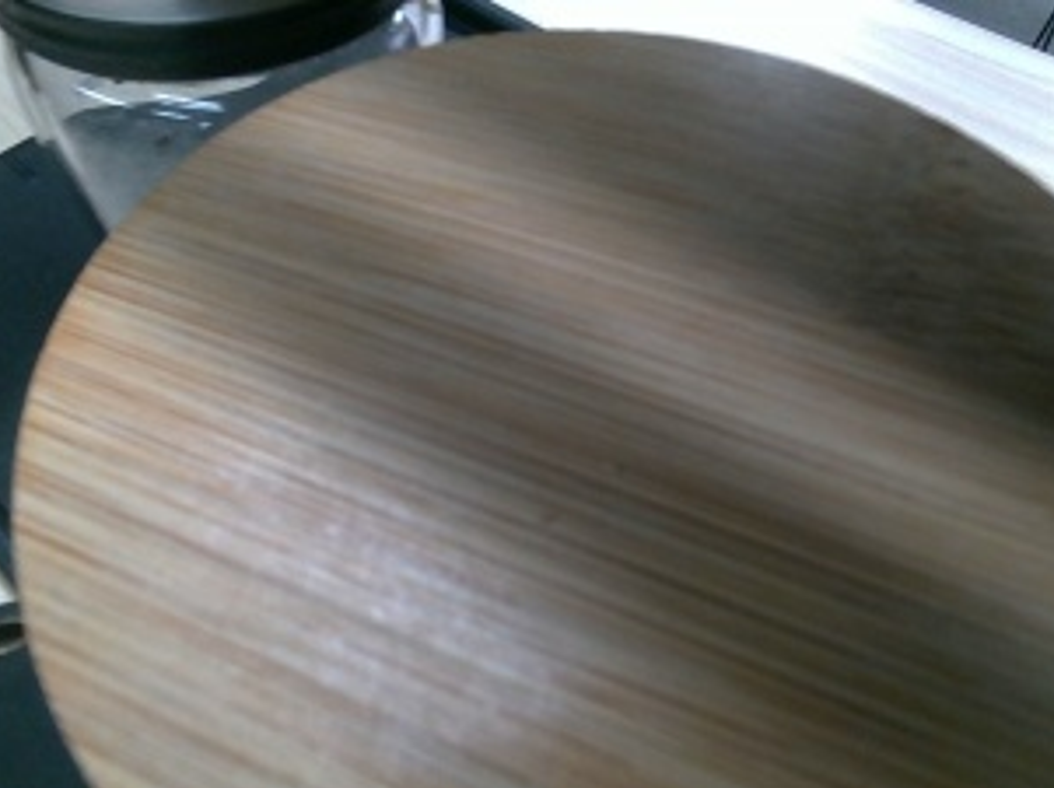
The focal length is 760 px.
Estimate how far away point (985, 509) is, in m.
0.037
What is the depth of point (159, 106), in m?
0.089
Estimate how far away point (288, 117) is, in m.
0.053
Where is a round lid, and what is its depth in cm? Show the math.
Location: (155, 40)
Edge pixels: (15, 40), (348, 40)
Span in the image = 348 - 15 = 333 px
Physical span ≈ 3.9 cm
Depth = focal length × physical span / span in the image = 760 × 3.9 / 333 = 8.9 cm
